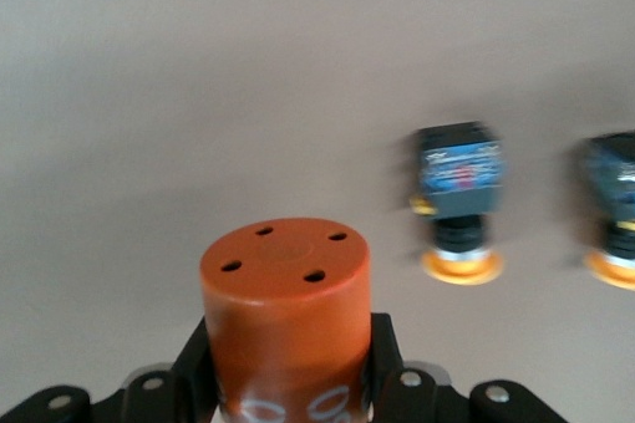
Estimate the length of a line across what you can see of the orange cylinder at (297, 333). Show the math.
Real span ≈ 4.3 cm
Edges: (209, 335), (370, 332)
Span in pixels = √((370 − 209)² + (335 − 332)²) = 161 px
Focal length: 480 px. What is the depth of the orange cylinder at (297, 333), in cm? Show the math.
Distance = focal length × real span / span in pixels = 480 × 4.3 / 161 = 12.8 cm
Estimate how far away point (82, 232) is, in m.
0.261
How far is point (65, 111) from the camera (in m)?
0.234
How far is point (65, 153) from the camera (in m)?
0.243
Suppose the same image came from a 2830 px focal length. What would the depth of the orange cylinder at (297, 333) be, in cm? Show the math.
Distance = focal length × real span / span in pixels = 2830 × 4.3 / 161 = 75.6 cm
